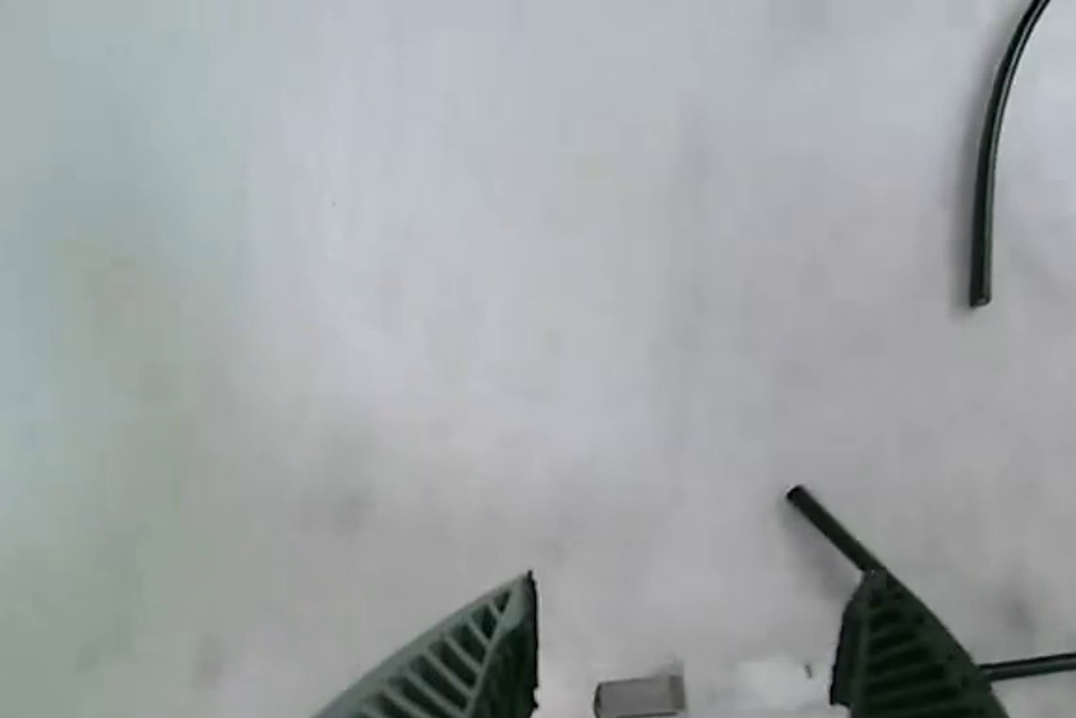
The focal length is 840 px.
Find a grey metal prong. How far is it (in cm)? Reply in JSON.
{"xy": [643, 700], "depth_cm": 16.3}
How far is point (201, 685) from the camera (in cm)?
17.2
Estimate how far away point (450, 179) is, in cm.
18.1
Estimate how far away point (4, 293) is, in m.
0.187
